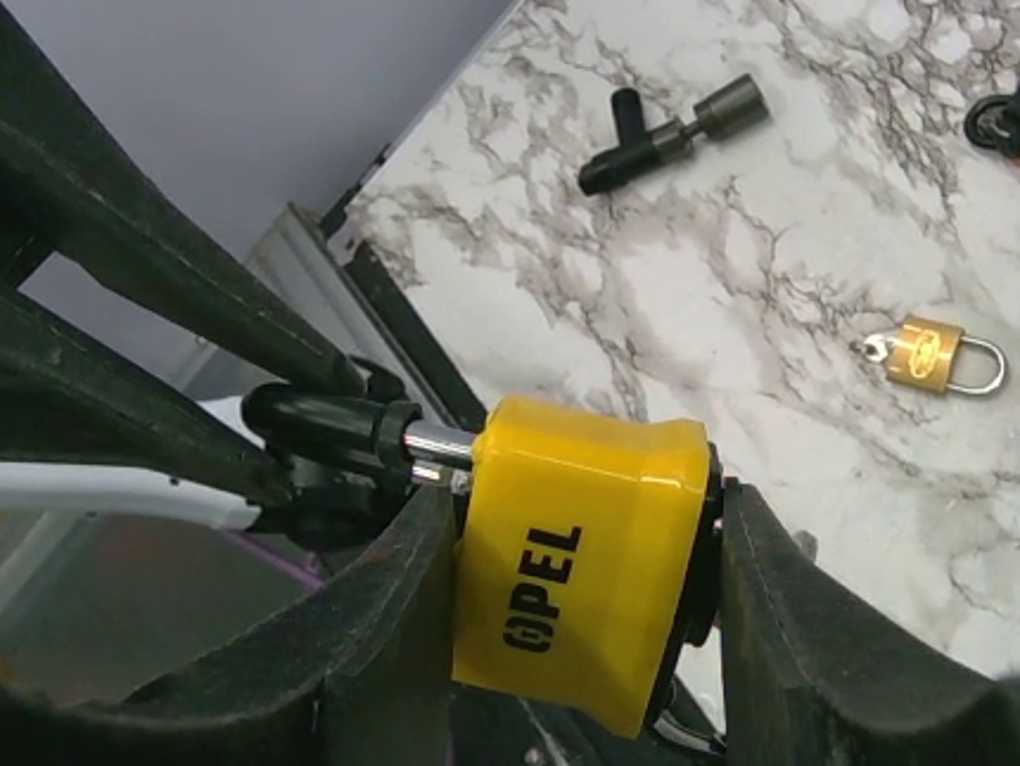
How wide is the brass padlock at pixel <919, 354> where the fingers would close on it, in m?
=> I'd put it at 0.04 meters.
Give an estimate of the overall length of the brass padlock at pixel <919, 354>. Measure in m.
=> About 0.07 meters.
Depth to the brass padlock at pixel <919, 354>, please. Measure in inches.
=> I'd estimate 19 inches.
